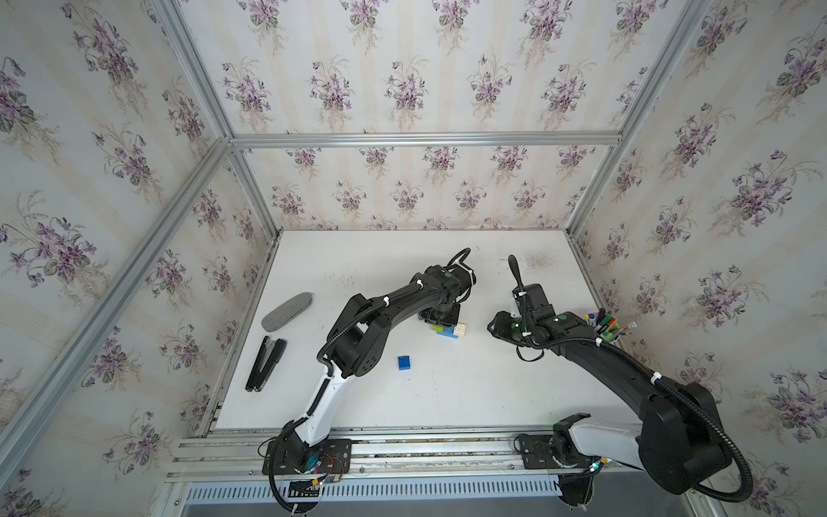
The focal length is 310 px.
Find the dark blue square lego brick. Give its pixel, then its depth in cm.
(404, 360), 87.7 cm
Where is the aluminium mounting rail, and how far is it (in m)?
(375, 447), 0.765 m
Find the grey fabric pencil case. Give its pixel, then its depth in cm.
(282, 314), 94.6 cm
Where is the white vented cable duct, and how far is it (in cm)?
(245, 493), 69.7 cm
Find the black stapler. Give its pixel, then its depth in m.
(272, 352), 0.880 m
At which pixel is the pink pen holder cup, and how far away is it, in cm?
(607, 328), 84.8 cm
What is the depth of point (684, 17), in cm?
74.0
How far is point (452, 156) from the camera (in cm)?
104.0
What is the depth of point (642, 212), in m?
0.923
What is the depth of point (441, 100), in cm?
91.2
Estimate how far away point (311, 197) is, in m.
1.139
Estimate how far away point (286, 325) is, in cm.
94.9
